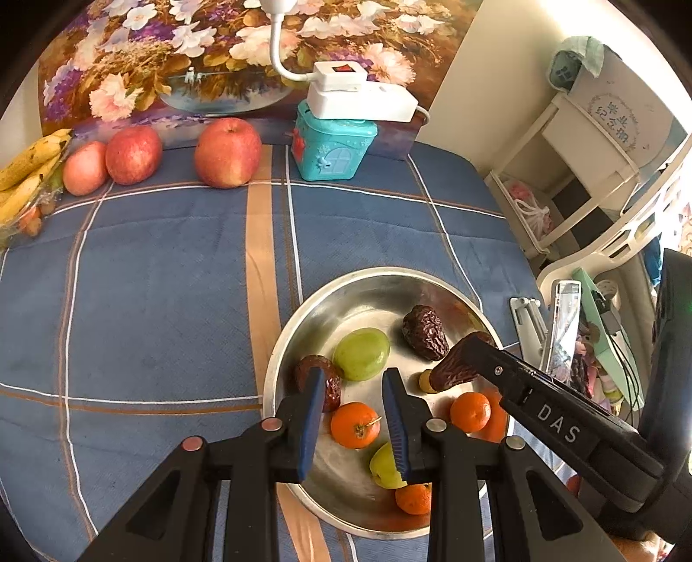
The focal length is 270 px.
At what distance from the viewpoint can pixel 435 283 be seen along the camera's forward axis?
240mm

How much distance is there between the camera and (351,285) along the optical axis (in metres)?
0.212

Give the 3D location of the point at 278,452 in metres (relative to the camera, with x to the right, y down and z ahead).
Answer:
(-0.021, 0.044, 0.068)

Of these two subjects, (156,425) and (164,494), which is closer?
(164,494)

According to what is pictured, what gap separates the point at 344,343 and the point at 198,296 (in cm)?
12.5

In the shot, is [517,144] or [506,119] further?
[517,144]

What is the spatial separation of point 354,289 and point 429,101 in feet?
0.978

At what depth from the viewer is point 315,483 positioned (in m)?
0.154

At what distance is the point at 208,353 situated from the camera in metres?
0.181

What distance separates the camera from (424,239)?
30.2 cm

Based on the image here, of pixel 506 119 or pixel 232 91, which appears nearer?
pixel 232 91

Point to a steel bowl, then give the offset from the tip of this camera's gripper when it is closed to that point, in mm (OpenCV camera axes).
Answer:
(281, 346), offset (-46, -6, 43)

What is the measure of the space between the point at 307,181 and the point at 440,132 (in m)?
0.306

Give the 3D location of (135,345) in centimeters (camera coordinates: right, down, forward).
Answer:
(-17.3, 3.4, 16.1)

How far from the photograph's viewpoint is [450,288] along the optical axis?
0.798ft

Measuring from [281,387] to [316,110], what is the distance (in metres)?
0.247

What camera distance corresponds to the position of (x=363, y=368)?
18.9cm

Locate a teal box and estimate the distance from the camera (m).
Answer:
[331,147], 0.244 m

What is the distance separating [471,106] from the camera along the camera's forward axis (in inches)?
13.57
